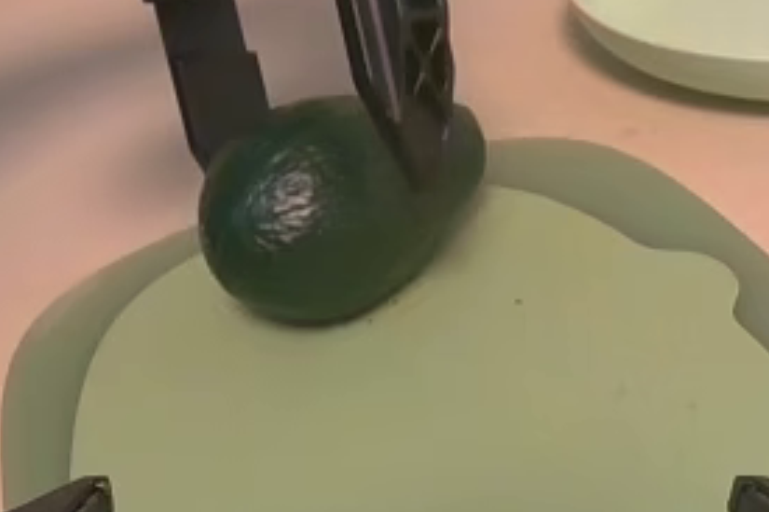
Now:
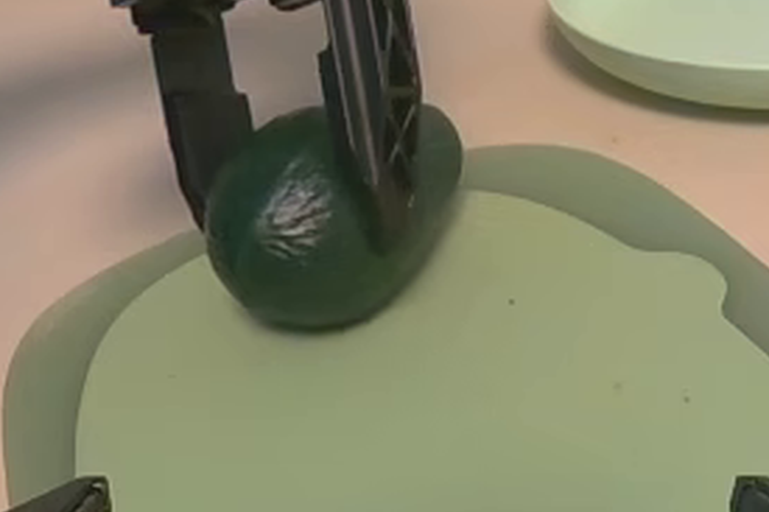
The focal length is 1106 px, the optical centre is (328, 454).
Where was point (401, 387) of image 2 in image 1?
[402, 388]
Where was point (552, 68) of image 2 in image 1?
[571, 58]
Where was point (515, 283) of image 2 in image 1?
[523, 282]
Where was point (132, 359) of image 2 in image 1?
[134, 356]
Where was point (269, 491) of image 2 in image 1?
[264, 493]
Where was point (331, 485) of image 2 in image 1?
[326, 488]
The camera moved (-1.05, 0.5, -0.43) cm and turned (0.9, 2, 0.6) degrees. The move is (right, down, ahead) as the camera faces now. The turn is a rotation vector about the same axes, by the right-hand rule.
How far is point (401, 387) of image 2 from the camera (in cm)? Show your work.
Match in image 1: (402, 388)
Lens distortion: small
With the camera's turn undone = (402, 388) rotated by (-0.9, -2, -0.6) degrees = (363, 405)
Shift in x = 363 − 401 = -38 px
Pixels from centre = 363 − 328 = 35 px
Depth = (focal length × move right − pixels from centre × move ahead) ÷ shift = (1106 × (-1.05) − 35 × (-0.43)) ÷ (-38) = (-1161.3 − (-15.05)) ÷ (-38) = -1146.25 ÷ (-38) = 30.2 cm
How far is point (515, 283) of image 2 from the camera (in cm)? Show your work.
Match in image 1: (523, 282)
Lens distortion: small
With the camera's turn undone = (523, 282) rotated by (-0.9, -2, -0.6) degrees = (481, 299)
Shift in x = 481 − 515 = -34 px
Pixels from centre = 481 − 328 = 153 px
Depth = (focal length × move right − pixels from centre × move ahead) ÷ shift = (1106 × (-1.05) − 153 × (-0.43)) ÷ (-34) = (-1161.3 − (-65.79)) ÷ (-34) = -1095.51 ÷ (-34) = 32.2 cm
